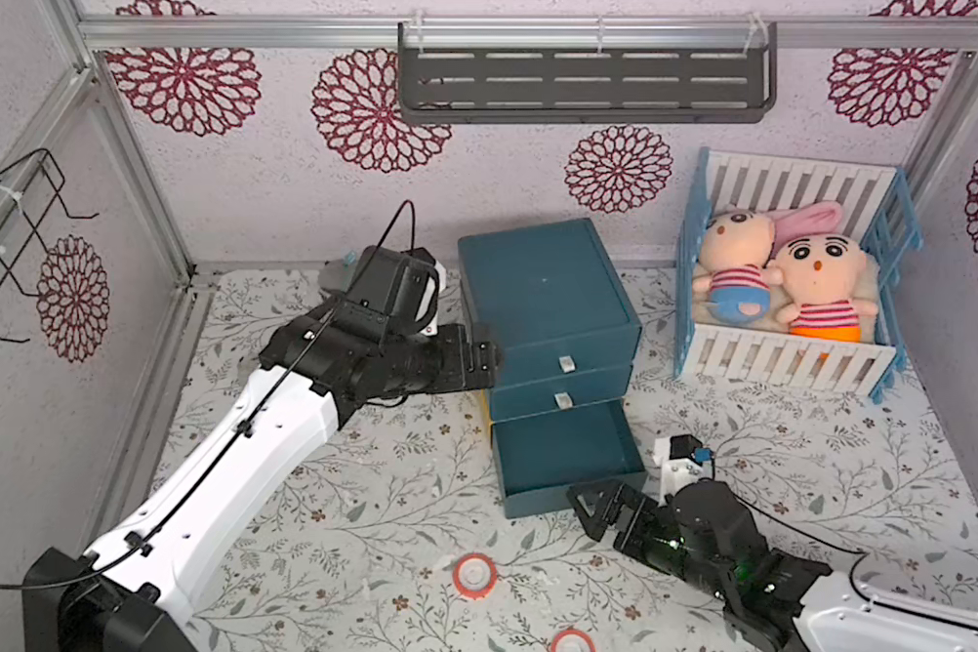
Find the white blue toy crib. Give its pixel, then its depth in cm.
(790, 271), 104.3 cm
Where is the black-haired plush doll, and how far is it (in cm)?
(817, 267), 102.5 cm
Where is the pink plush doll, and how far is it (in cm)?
(737, 248), 107.4 cm
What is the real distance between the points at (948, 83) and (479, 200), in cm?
70.1
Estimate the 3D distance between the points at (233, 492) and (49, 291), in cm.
61.7
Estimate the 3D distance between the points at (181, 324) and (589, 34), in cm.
77.9
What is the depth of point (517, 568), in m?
0.908
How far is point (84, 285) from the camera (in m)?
1.002
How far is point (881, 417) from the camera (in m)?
1.055
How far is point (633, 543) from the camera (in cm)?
75.8
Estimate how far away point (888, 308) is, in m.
1.067
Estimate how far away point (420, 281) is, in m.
0.627
